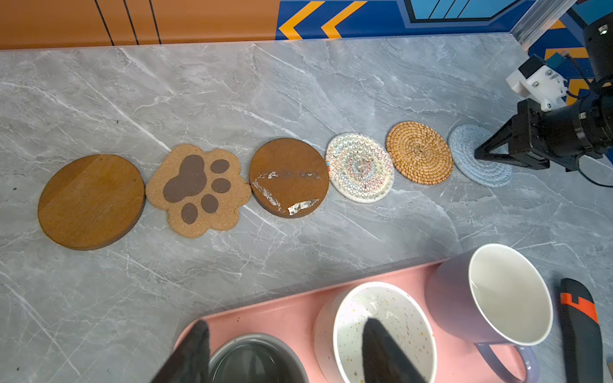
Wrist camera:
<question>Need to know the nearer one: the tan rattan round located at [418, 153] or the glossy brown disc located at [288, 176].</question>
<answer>Should be the glossy brown disc.</answer>
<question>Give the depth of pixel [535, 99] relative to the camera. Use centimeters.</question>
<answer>Looks like 42.4 cm.</answer>
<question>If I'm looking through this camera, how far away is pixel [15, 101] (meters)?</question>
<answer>Roughly 0.359 m from the viewpoint.</answer>
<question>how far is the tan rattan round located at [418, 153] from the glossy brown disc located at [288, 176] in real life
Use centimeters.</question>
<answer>Close to 21.3 cm.</answer>
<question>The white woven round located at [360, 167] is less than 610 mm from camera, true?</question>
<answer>yes</answer>
